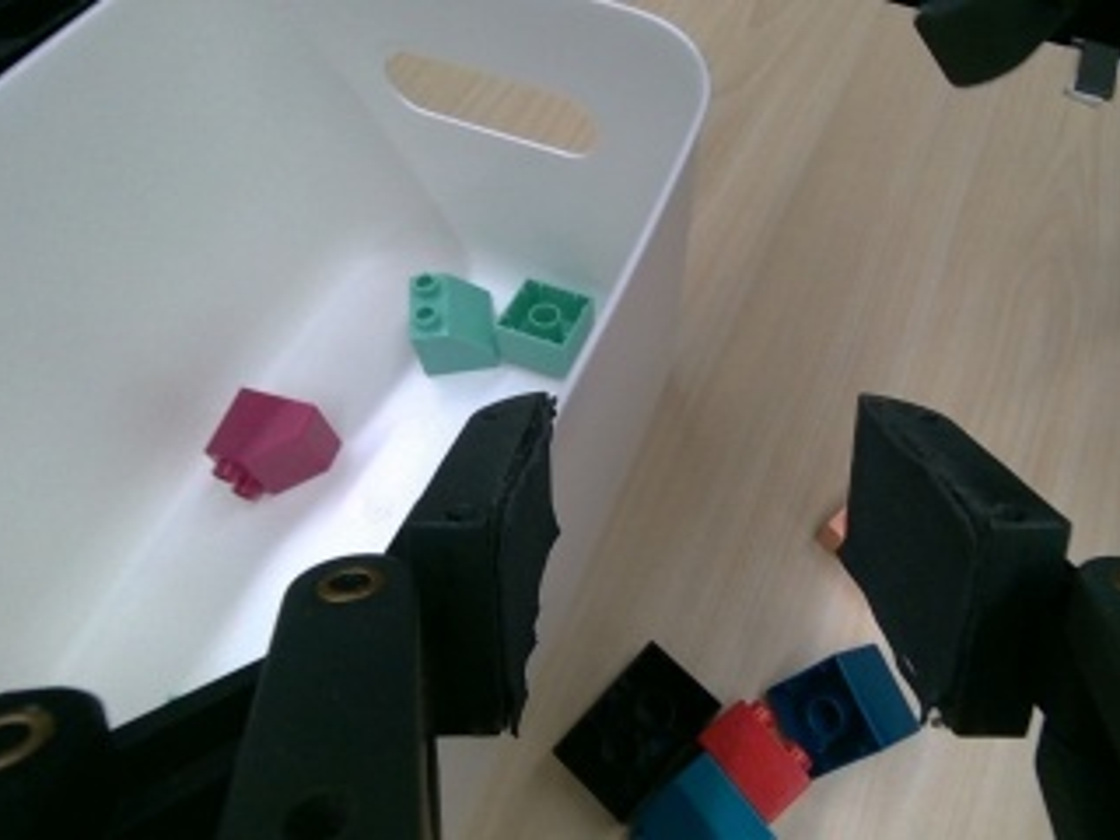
Question: Measure the black brick at (652, 712) for me, longest side. (in m) Use a full sentence.
Answer: The longest visible dimension of the black brick at (652, 712) is 0.046 meters.

Question: Give me the range from the camera to the black brick at (652, 712). (in m) Use a full sentence.
Answer: The black brick at (652, 712) has a depth from the camera of 0.248 meters.

Question: What does the black brick at (652, 712) measure across (m)? Use a full sentence.
Answer: Edge to edge, the black brick at (652, 712) spans 0.032 meters.

